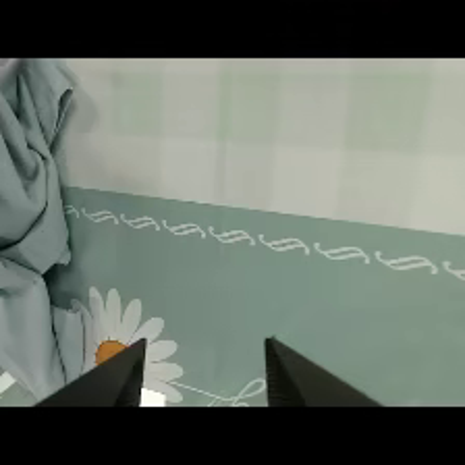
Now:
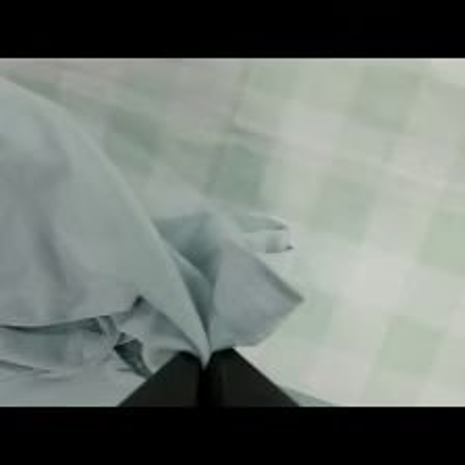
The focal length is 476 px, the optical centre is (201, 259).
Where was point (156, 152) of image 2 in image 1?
out of view
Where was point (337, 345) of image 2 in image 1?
[449, 151]
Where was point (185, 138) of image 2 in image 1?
out of view
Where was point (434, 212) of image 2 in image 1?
out of view
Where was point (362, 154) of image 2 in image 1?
out of view
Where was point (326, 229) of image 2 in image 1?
out of view
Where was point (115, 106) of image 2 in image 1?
out of view
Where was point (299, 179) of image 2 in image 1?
out of view
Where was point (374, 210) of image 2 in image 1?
out of view
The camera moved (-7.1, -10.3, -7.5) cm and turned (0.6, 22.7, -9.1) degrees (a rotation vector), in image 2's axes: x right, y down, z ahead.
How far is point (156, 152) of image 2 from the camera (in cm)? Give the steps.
Match in image 1: out of view, so can't triangulate
Depth ≈ 34.3 cm
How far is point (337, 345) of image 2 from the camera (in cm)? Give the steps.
Match in image 1: (449, 151)
Lens distortion: small
Corrected for the turn = (449, 151) rotated by (-0.6, -22.7, 9.1) degrees = (253, 190)
Parallax in y = 190 - 345 = -155 px
Pixels from centre = 190 - 259 = -69 px
Depth = (focal length * move down - pixels from centre * move ahead) / parallax = (476 * (-10.3) - (-69) * (-7.5)) / (-155) = (-4902.8 - 517.5) / (-155) = -5420.3 / (-155) = 35.0 cm
